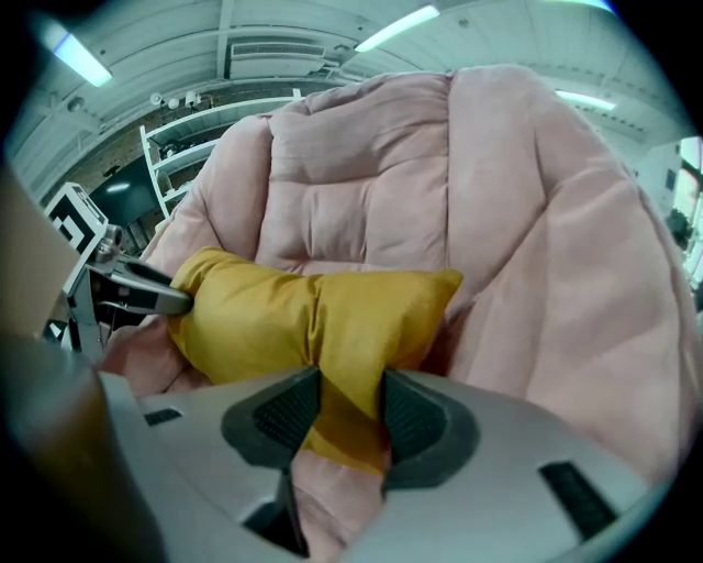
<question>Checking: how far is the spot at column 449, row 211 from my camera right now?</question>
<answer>17.7 centimetres</answer>
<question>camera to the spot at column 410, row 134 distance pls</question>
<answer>18.4 centimetres</answer>
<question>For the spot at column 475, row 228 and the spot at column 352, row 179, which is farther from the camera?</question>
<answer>the spot at column 352, row 179</answer>
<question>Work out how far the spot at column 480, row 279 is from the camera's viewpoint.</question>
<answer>14.2 centimetres</answer>
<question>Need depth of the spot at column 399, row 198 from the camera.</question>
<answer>20.9 centimetres</answer>
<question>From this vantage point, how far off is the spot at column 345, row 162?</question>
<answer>23.4 centimetres</answer>
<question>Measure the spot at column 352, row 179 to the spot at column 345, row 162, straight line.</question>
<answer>3.1 centimetres</answer>
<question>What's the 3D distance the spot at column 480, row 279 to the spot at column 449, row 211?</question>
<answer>9.1 centimetres</answer>
